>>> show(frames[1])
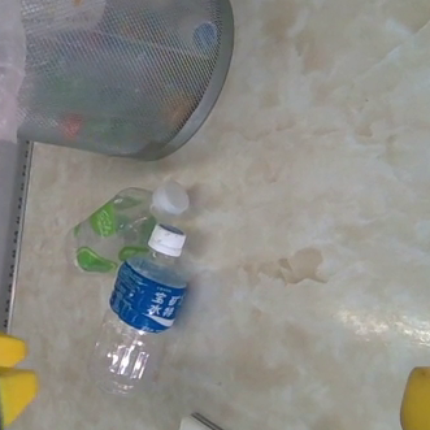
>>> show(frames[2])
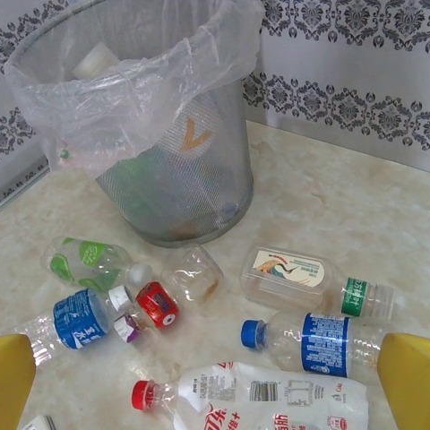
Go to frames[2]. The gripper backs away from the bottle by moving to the left.
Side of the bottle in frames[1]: left.
